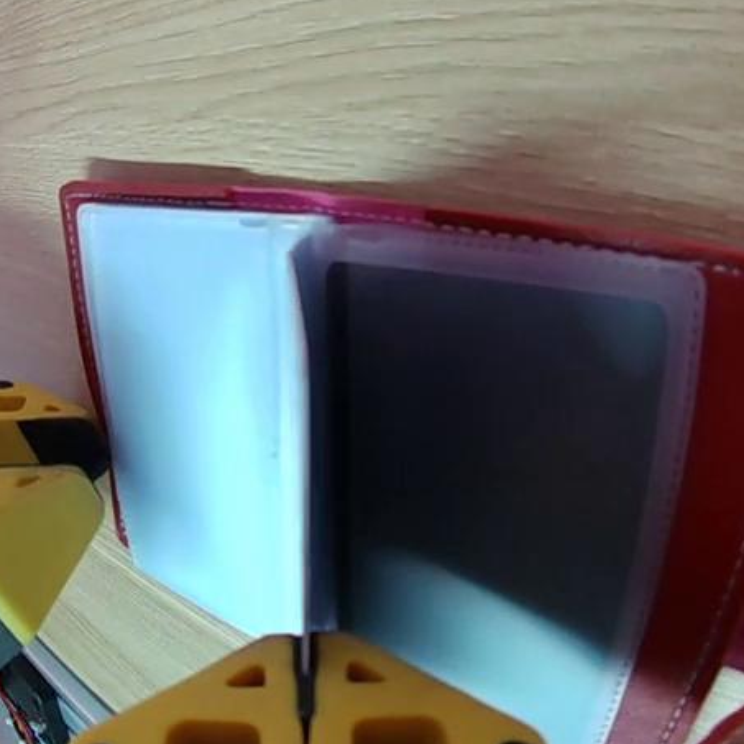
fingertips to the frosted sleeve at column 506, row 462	1.6 in
